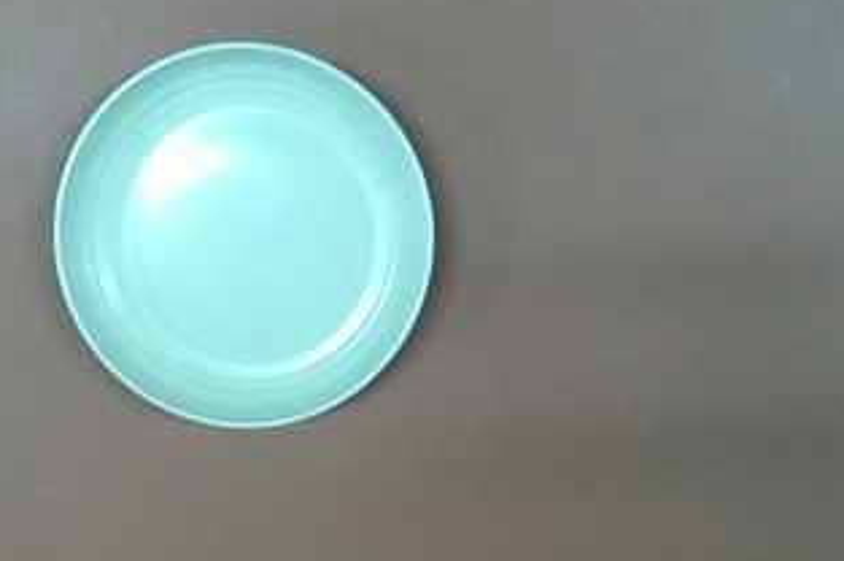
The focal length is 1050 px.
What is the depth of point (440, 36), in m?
0.538
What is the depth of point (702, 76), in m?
0.538
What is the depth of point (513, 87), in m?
0.543
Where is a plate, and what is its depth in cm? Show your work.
Position in the image: (244, 211)
Edges: (244, 44), (244, 427)
Size in the image = 427 - 44 = 383 px
Actual size: about 19.8 cm
Distance = focal length * actual size / size in the image = 1050 * 19.8 / 383 = 54.3 cm
